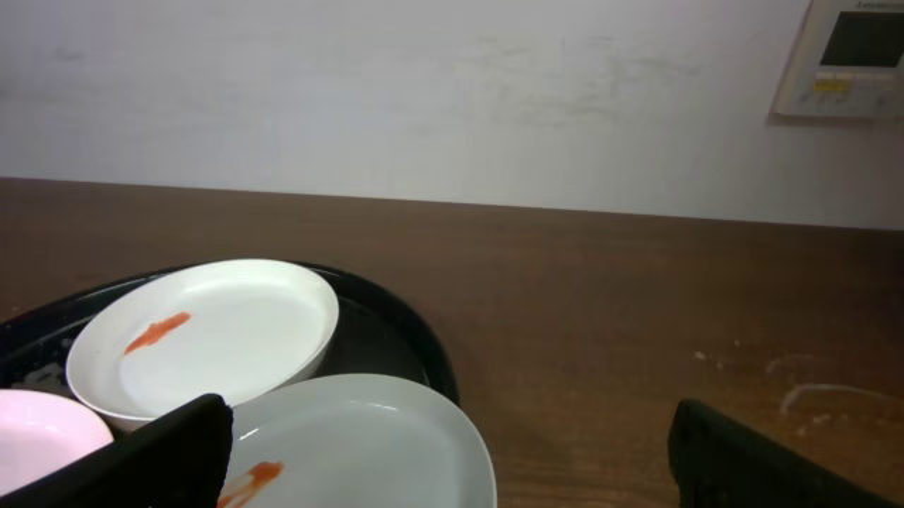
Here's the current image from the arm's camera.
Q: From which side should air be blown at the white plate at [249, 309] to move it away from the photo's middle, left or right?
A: right
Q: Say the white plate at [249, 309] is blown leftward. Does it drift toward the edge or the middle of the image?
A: the edge
